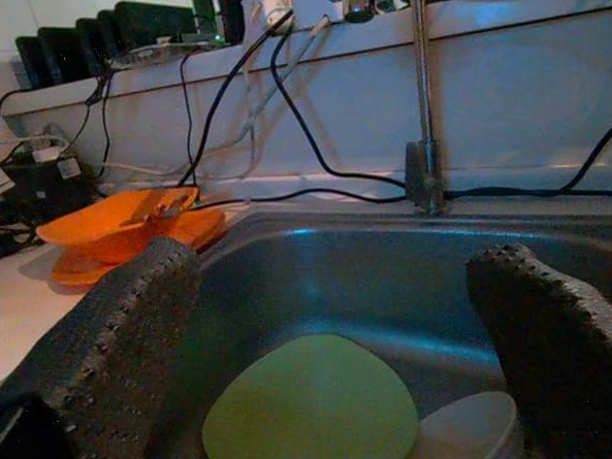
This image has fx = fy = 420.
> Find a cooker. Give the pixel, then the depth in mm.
No cooker visible
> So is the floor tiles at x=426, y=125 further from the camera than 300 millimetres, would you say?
Not in this picture
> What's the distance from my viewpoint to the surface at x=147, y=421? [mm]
74 millimetres
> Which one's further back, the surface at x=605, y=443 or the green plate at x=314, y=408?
The green plate at x=314, y=408
